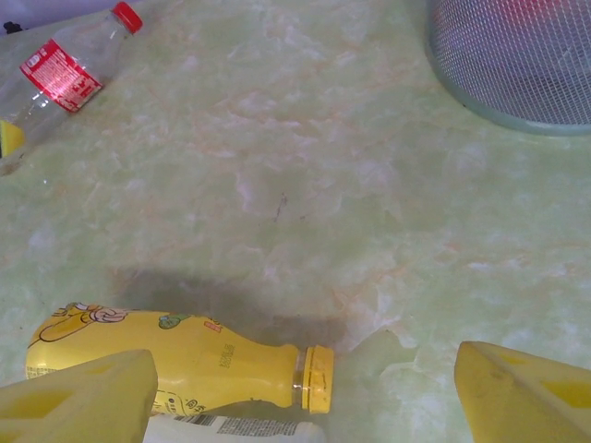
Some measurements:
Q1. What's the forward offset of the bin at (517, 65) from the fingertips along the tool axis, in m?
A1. 0.187m ahead.

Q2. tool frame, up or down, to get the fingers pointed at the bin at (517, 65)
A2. Move the gripper up.

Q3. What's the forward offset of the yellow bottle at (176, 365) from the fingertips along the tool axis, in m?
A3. 0.101m ahead.

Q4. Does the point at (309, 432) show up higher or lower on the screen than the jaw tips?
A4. In the 2D image, the point at (309, 432) appears lower than the jaw tips.

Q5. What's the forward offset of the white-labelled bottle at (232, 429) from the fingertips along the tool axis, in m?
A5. 0.082m ahead.

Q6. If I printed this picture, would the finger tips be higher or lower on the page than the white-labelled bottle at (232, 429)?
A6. In the picture, the finger tips appear higher than the white-labelled bottle at (232, 429).

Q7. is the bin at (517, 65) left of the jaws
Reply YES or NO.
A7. NO

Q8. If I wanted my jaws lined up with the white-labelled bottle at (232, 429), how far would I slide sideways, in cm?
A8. Probably 4.4cm left.

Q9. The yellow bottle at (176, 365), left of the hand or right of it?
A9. Left, as far as I can tell.

